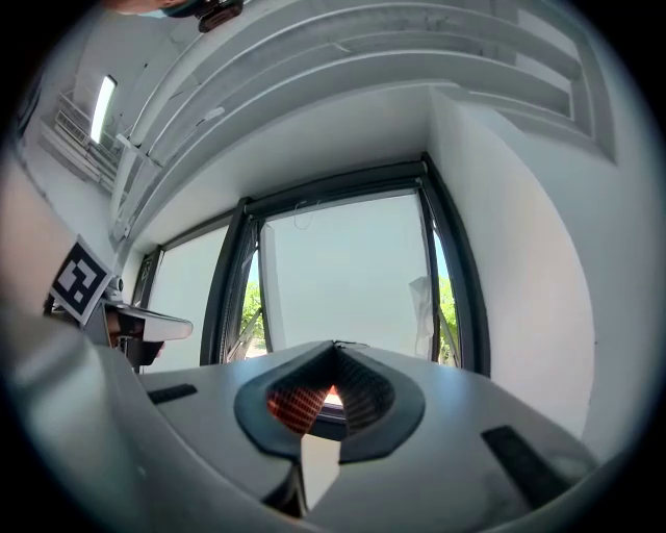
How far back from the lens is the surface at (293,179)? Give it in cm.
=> 68.1
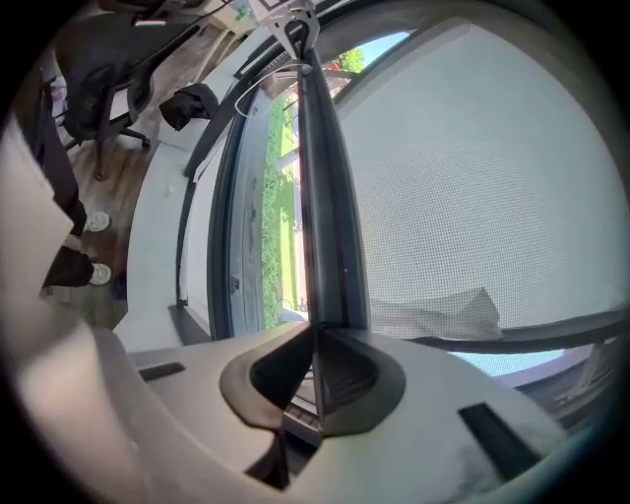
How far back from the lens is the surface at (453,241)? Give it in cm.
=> 21.7
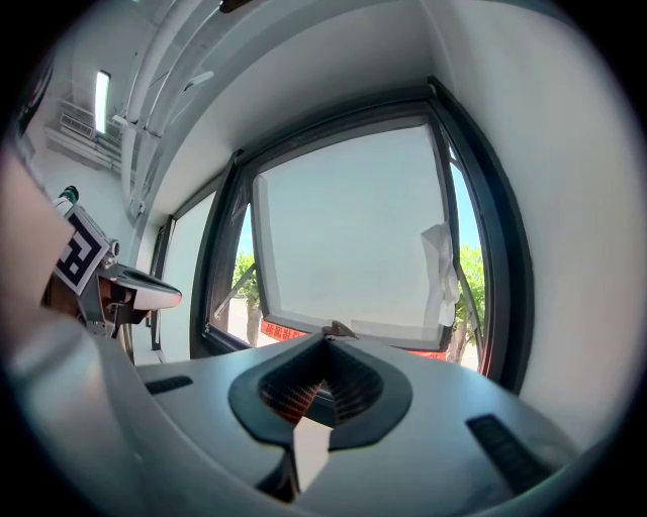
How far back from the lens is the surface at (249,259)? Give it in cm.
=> 70.8
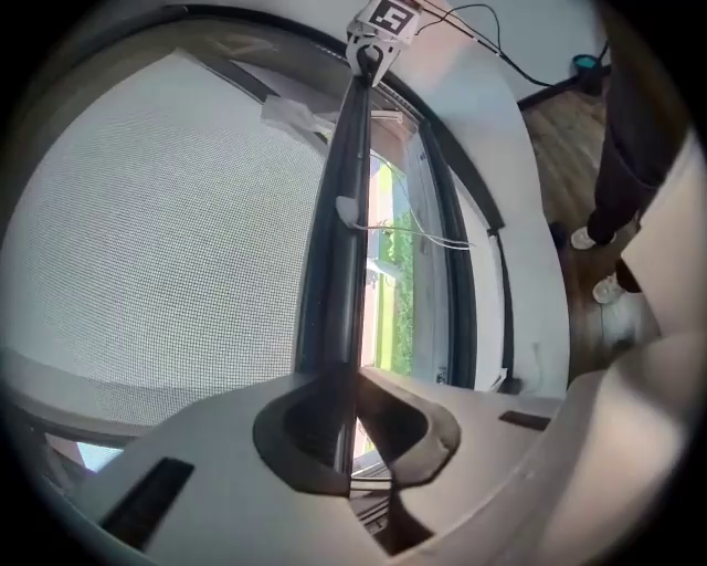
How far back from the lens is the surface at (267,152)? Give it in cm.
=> 32.8
